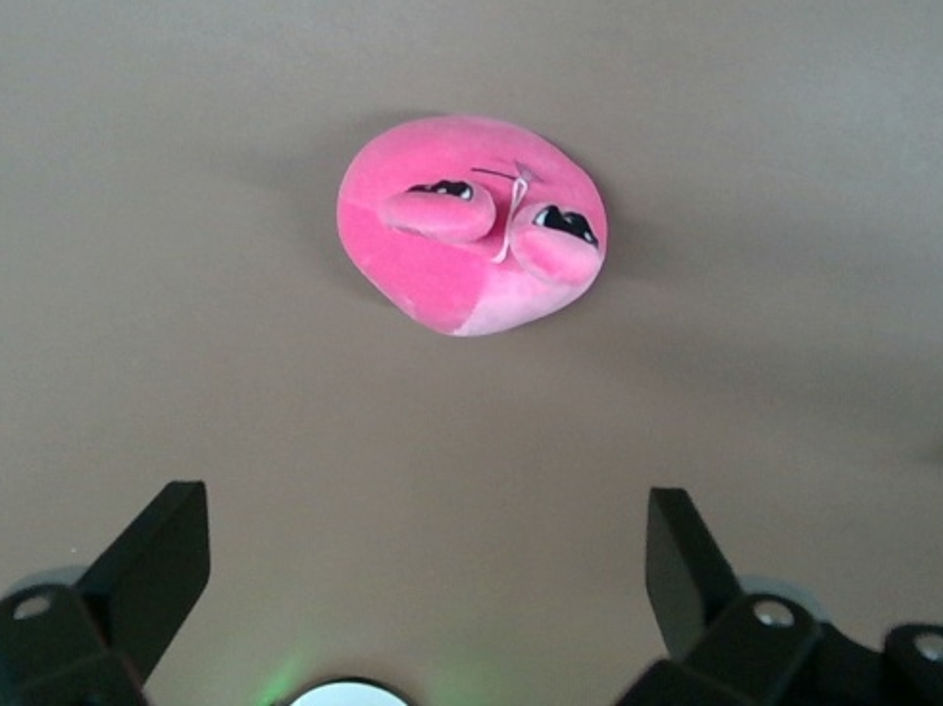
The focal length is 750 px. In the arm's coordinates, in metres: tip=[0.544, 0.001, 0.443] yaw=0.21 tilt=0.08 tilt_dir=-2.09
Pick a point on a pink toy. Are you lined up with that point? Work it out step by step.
Pink toy: at (470, 245)
Where the gripper would land: (483, 283)
Offset right in the picture: about -0.007 m
Offset up in the picture: about 0.025 m
Picture right, in the arm's axes = (cos(yaw), sin(yaw)) = (cos(0.21), sin(0.21)) = (0.978, 0.208)
Picture up, in the arm's axes = (-sin(yaw), cos(yaw)) = (-0.208, 0.978)
Move = offset right * picture right + offset up * picture up = -0.007 * (0.978, 0.208) + 0.025 * (-0.208, 0.978) = (-0.012, 0.023) m
New position = tip + move = (0.544, 0.001) + (-0.012, 0.023) = (0.532, 0.024) m
Distance to move = sqrt((-0.012)^2 + 0.023^2) = 0.026 m
Lined up (within 0.02 m)? 0.026 >= 0.02, so no
